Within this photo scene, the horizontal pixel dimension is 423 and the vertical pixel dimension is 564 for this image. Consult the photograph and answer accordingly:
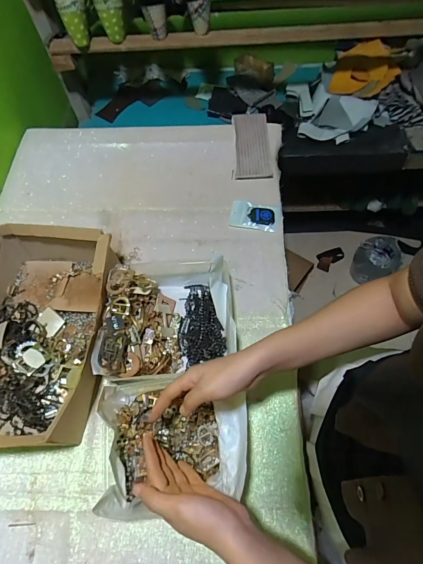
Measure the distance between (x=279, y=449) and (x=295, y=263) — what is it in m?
0.930

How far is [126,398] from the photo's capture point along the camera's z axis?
0.501 meters

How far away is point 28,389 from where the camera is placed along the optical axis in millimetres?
507

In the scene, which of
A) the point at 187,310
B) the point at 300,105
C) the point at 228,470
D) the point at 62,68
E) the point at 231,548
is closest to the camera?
the point at 231,548

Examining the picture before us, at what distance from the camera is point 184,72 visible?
1.089 metres

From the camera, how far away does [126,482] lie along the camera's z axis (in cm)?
44.7

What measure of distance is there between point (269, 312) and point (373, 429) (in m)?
0.292

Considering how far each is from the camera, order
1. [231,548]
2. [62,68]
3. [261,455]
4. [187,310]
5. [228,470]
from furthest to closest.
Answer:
[62,68] → [187,310] → [261,455] → [228,470] → [231,548]

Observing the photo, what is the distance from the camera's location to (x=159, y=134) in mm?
776

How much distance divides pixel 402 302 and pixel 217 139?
554mm

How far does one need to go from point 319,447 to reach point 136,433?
24.9 centimetres

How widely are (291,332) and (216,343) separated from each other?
0.170 metres

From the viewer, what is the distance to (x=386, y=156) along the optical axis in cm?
89.9

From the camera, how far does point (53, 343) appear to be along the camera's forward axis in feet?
1.866

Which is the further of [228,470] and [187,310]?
[187,310]

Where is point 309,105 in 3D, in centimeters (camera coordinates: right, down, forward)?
(26.4, -47.6, 90.6)

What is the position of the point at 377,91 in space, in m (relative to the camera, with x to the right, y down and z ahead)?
(0.430, -0.495, 0.874)

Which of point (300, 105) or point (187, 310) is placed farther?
point (300, 105)

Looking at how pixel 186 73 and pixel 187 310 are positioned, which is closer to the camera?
pixel 187 310

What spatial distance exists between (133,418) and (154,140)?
1.950 ft

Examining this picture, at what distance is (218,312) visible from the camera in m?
0.553

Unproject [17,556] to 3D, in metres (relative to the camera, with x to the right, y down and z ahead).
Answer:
(-0.256, 0.363, 0.445)

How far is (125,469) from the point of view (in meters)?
0.443
